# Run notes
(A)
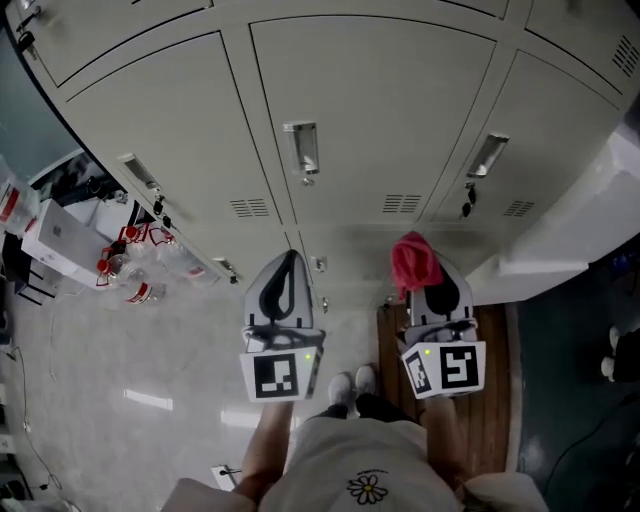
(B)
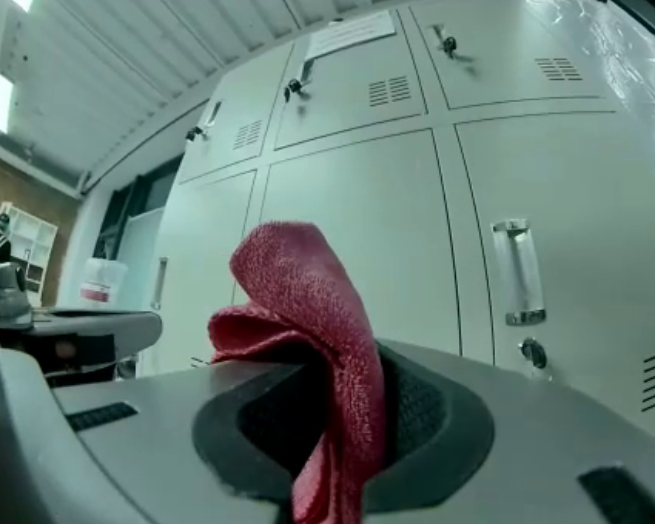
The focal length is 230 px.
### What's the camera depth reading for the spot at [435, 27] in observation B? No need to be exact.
12 inches

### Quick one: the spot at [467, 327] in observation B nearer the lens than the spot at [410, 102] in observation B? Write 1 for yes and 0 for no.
1

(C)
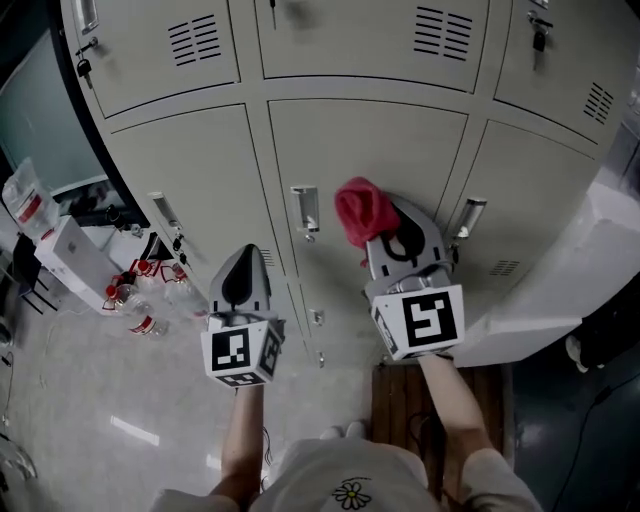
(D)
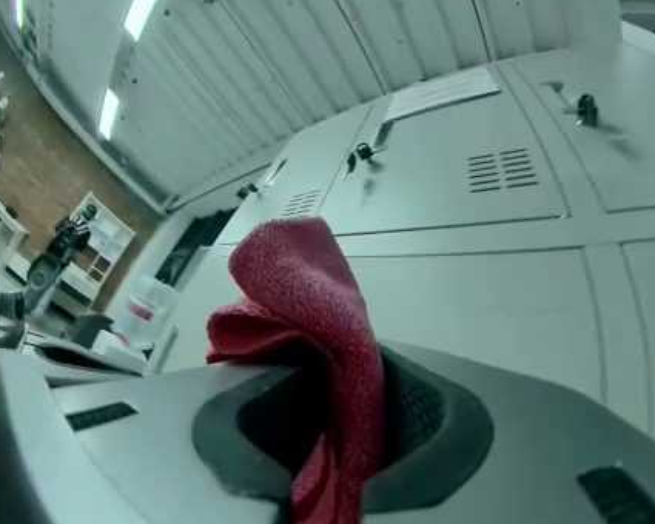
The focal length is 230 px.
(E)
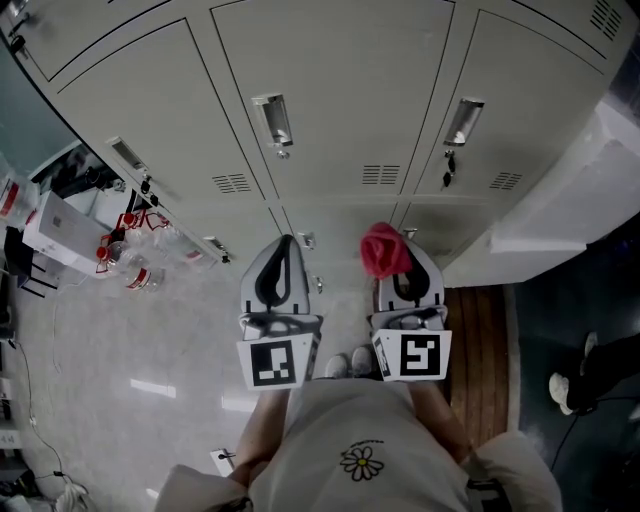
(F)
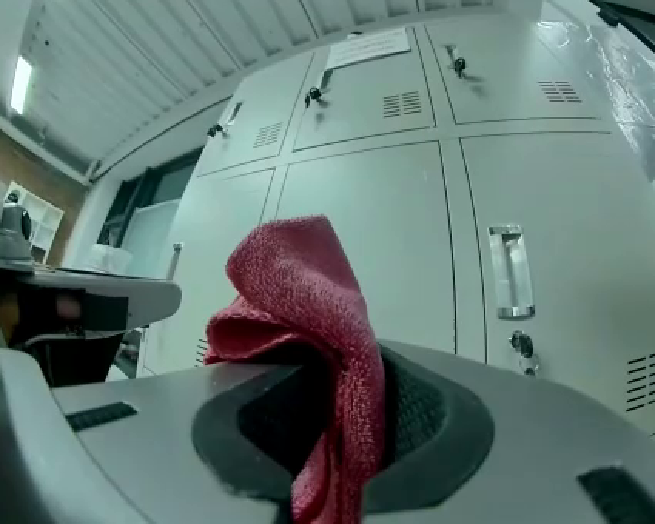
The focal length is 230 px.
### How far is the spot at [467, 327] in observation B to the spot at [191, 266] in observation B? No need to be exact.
17 inches

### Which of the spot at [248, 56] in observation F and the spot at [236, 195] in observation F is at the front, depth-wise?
The spot at [236, 195] in observation F

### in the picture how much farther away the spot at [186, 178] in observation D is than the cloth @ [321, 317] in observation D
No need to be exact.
132 inches

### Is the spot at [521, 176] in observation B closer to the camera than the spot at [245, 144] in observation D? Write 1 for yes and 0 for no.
1

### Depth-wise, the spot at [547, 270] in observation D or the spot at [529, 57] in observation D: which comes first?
The spot at [547, 270] in observation D

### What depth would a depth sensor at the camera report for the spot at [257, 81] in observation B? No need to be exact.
19 inches

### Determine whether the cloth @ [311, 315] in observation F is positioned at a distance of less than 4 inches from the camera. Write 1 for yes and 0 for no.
1

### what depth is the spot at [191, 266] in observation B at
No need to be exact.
16 inches

